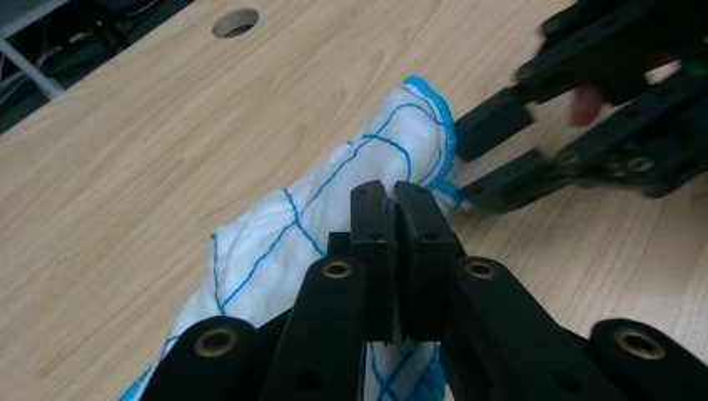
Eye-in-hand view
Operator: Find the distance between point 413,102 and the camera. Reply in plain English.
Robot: In this image, the depth of point 413,102 is roughly 16.6 cm.
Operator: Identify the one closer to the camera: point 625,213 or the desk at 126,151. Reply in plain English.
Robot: Of the two, point 625,213 and the desk at 126,151, the one nearest the camera is point 625,213.
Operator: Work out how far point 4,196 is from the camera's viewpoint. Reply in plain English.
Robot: Point 4,196 is at a depth of 28.6 cm.
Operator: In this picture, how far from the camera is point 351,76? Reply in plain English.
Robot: Seen from the camera, point 351,76 lies at a depth of 28.6 cm.
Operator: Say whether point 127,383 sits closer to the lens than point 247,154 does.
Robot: Yes.
